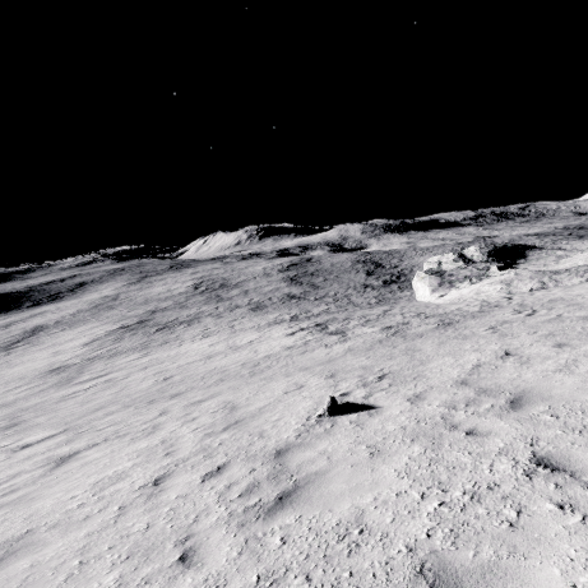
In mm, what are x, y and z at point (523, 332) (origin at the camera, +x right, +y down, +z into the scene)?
(6838, 1119, 12483)

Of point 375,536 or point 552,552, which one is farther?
point 375,536

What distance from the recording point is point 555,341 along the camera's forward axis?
10.4 meters

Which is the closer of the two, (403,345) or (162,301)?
(403,345)

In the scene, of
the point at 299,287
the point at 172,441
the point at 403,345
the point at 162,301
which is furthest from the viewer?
the point at 162,301

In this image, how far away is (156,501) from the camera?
647 cm

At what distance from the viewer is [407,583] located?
354 cm

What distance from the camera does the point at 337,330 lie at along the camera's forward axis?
2530cm

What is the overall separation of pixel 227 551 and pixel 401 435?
3.25 metres

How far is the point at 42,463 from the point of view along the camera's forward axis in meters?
10.1

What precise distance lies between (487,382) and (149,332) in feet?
149

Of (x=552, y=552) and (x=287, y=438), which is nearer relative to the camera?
(x=552, y=552)

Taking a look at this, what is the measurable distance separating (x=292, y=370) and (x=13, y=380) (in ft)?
108

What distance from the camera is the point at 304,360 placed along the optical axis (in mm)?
16596

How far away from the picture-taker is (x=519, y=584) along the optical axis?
127 inches

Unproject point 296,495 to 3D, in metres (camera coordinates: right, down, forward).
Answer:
(0.02, 2.63, 5.58)

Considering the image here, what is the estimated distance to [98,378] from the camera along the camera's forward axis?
25501mm

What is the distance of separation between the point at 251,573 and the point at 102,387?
1961cm

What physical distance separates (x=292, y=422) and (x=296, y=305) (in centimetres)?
4363

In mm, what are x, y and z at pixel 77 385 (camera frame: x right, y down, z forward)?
(-12788, 5372, 24198)

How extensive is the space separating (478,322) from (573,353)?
8.13m

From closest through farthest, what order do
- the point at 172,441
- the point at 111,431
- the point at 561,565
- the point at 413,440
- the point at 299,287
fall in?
the point at 561,565 < the point at 413,440 < the point at 172,441 < the point at 111,431 < the point at 299,287

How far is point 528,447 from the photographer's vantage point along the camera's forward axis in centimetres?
529
